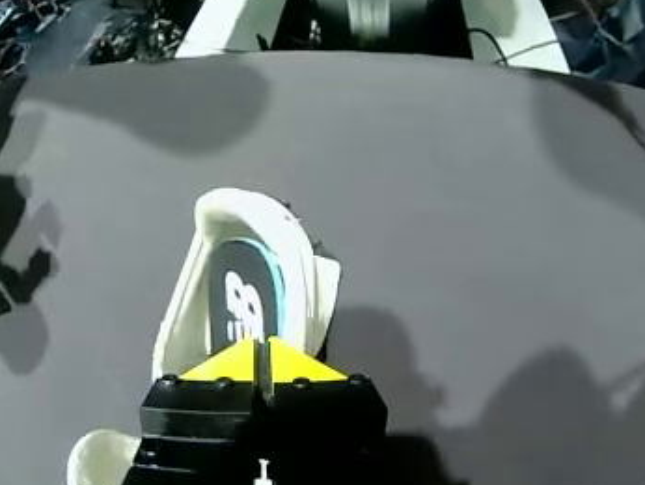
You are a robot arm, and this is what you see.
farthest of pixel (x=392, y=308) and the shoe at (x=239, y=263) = pixel (x=392, y=308)
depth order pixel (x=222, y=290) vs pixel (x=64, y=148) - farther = pixel (x=64, y=148)
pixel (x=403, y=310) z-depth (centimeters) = 28.5
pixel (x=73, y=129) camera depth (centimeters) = 39.5
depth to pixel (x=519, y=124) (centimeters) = 33.0
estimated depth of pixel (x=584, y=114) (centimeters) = 32.6
